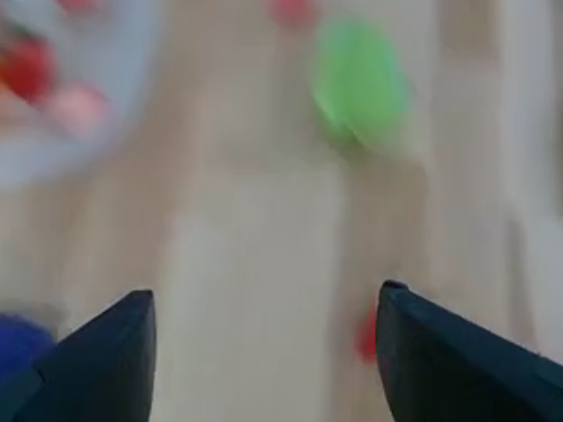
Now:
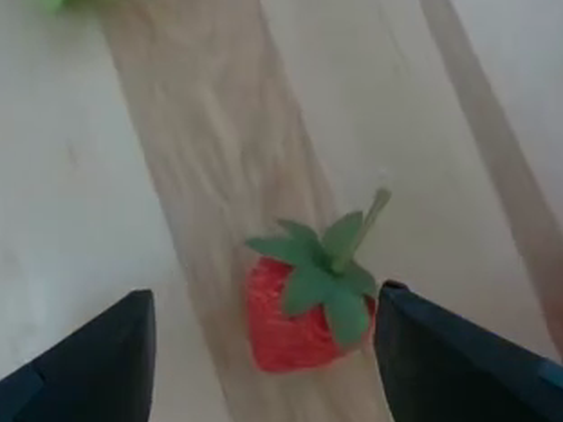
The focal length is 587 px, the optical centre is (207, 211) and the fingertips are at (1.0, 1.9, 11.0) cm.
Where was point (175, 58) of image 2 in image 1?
[374, 201]
